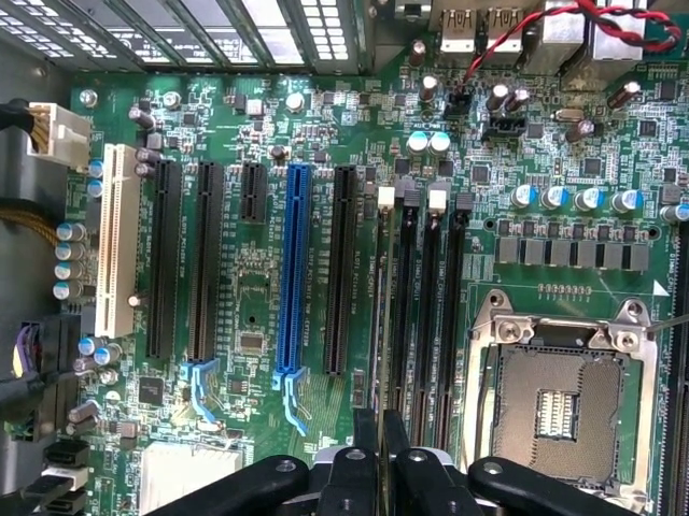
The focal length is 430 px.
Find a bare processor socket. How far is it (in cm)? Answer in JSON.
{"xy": [554, 403], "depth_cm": 18.0}
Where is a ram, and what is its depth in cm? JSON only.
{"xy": [376, 323], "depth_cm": 18.8}
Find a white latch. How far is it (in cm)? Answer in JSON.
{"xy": [385, 197], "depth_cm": 16.9}
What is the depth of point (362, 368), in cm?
18.9
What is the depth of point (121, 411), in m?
0.20
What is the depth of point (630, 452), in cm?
17.7
